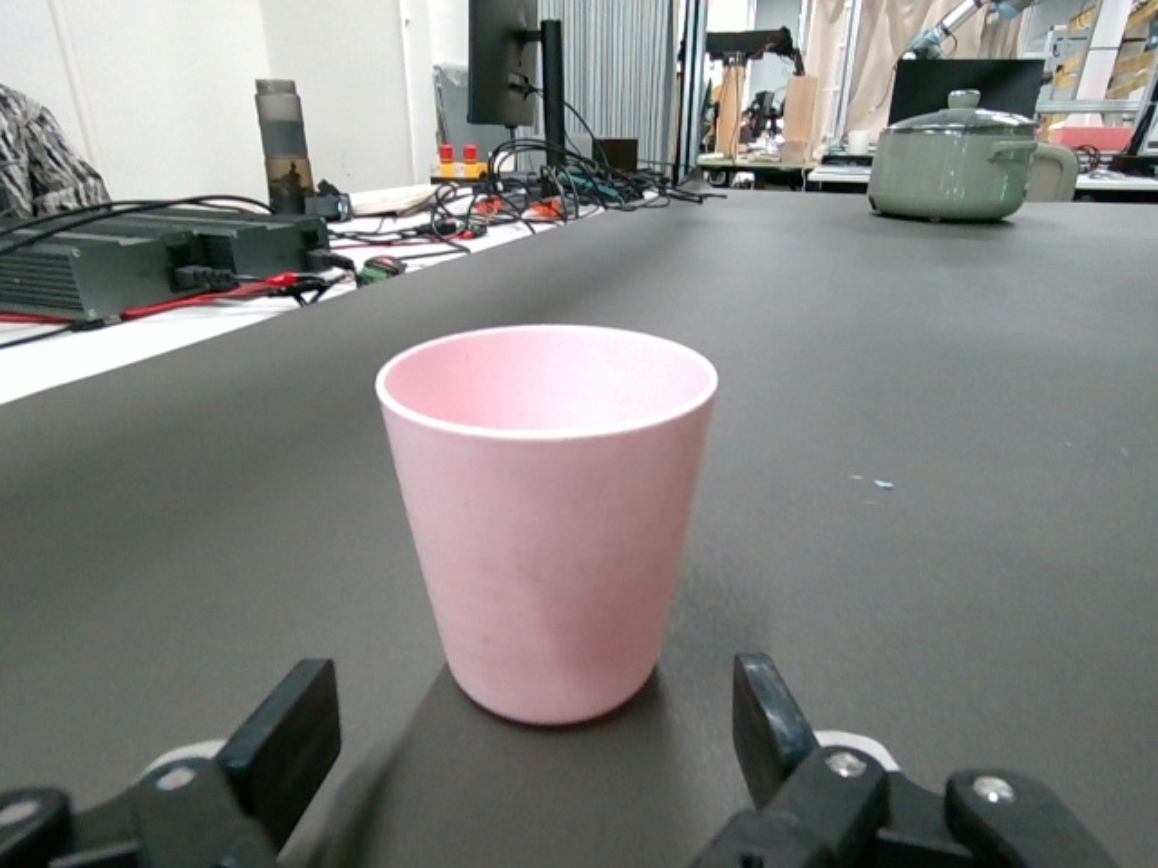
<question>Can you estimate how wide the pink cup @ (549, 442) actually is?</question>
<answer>About 6.1cm, judging by the image.</answer>
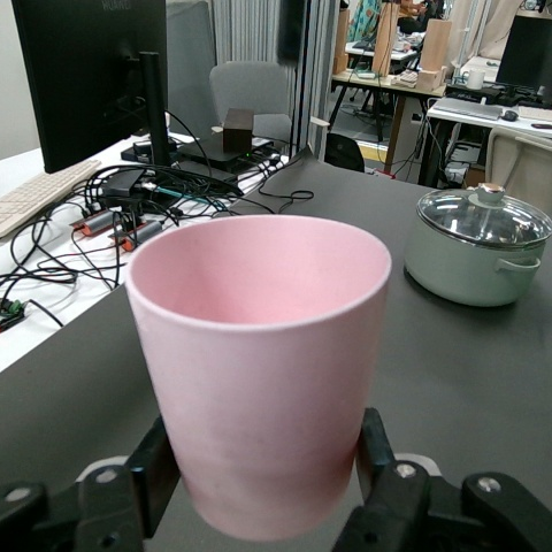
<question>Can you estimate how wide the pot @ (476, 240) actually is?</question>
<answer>About 21.7cm, judging by the image.</answer>
